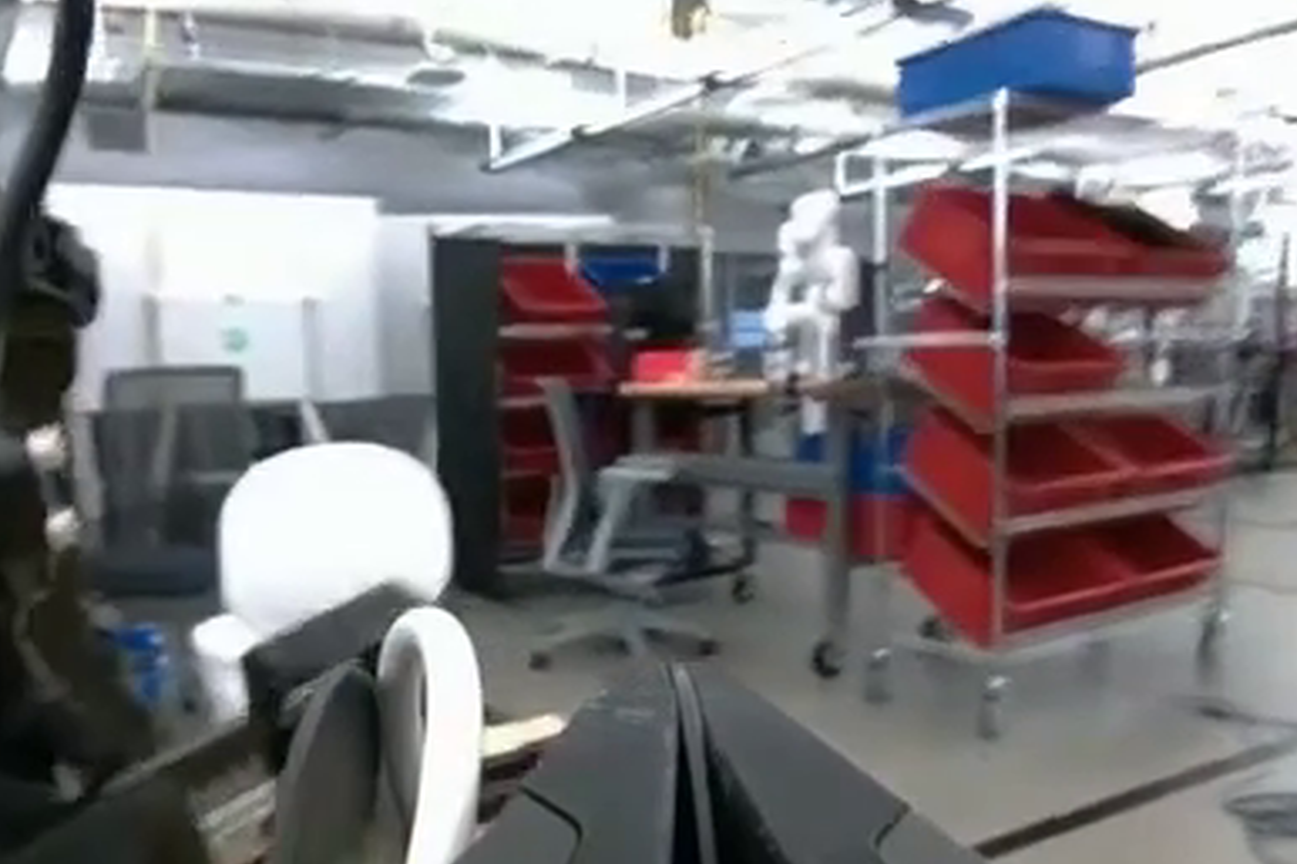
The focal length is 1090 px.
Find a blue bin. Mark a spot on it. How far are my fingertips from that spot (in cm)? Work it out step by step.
Where the fingertips would meet: at (681, 705), depth: about 10.9 cm
Blue bin: at (1053, 55), depth: about 279.9 cm
Forward = object depth - fingertip depth = 279.9 - 10.9 = 269.0 cm
Right of the fingertips: about 123.0 cm
Down from the fingertips: about -122.7 cm
Distance = sqrt(forward^2 + right^2 + down^2) = sqrt(269.0^2 + 123.0^2 + (-122.7)^2) = 320.2 cm
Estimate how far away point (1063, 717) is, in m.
3.108
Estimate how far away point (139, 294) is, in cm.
443.8
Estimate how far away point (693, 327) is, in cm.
481.6
